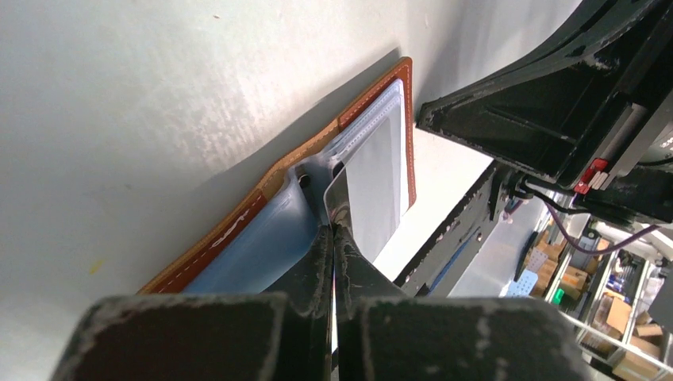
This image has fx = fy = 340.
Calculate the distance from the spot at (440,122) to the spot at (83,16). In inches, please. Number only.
6.4

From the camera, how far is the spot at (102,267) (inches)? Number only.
3.8

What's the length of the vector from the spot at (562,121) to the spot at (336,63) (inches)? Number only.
5.2

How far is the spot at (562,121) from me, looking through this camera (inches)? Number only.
7.3

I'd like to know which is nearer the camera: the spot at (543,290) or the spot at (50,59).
spot at (50,59)

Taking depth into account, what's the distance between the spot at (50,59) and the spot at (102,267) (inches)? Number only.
2.2

